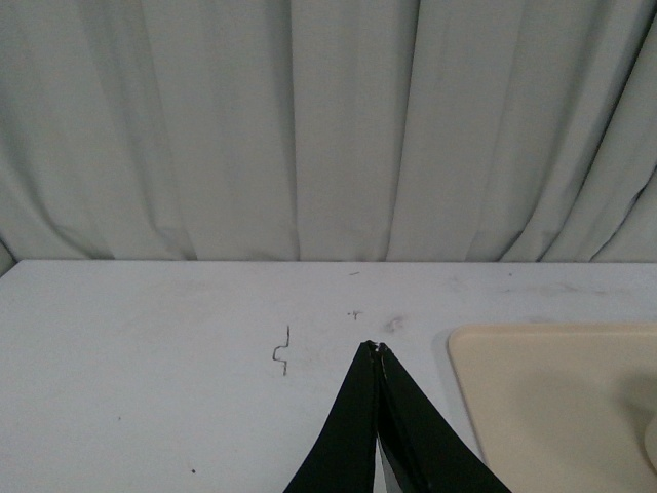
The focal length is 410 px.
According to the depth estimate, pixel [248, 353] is 43 centimetres from the camera.
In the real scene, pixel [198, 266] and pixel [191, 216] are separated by 8 centimetres, point to point.
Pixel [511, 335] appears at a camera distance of 46 centimetres.
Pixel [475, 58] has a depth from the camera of 40 centimetres.
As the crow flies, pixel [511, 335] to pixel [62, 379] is 47 centimetres.
